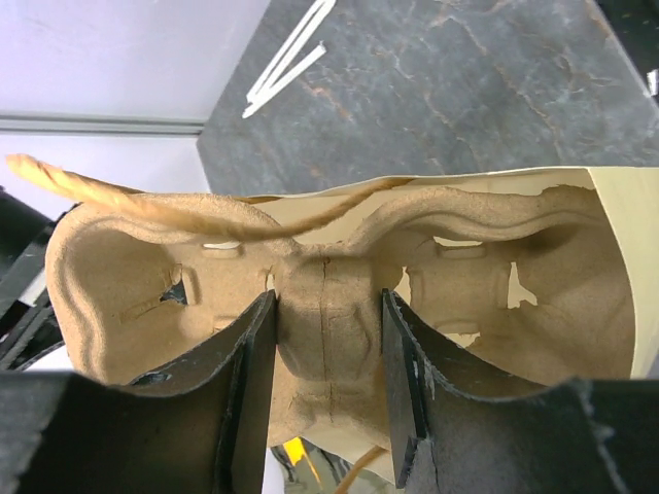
- camera proximity point (420,125) vs point (123,344): Point (123,344)
- camera proximity point (308,428) vs point (29,319): Point (308,428)
- camera proximity point (222,319) vs point (483,210): Point (483,210)
